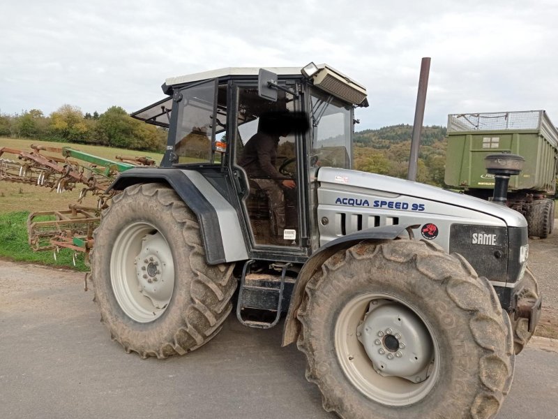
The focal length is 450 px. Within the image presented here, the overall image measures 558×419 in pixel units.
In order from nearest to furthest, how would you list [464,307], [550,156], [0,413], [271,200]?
1. [464,307]
2. [0,413]
3. [271,200]
4. [550,156]

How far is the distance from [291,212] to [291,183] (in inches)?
9.6

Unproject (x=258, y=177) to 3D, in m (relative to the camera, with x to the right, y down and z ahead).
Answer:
(-0.18, -0.27, 3.85)

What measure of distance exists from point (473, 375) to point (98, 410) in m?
2.43

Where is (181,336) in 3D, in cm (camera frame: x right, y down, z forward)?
(-79, 103, 363)

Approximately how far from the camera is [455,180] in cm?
1202

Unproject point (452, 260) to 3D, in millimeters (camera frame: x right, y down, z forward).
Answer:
(1044, 305, 2709)

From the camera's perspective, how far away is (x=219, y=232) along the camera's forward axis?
3.69 metres

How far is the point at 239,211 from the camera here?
12.8ft

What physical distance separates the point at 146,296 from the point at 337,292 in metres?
2.13

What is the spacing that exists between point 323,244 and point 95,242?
222 cm

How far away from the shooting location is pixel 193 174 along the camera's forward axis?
13.4ft

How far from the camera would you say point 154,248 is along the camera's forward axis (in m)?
4.12

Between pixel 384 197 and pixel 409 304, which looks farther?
pixel 384 197

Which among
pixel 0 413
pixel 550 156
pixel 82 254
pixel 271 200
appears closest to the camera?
pixel 0 413

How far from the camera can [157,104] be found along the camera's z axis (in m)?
4.91

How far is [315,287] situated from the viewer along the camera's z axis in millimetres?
3086

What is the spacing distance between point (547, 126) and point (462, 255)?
11.0 meters

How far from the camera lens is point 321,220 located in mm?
3738

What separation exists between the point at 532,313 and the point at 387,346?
108 centimetres

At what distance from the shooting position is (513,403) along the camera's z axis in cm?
330

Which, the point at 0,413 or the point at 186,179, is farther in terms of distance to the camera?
the point at 186,179
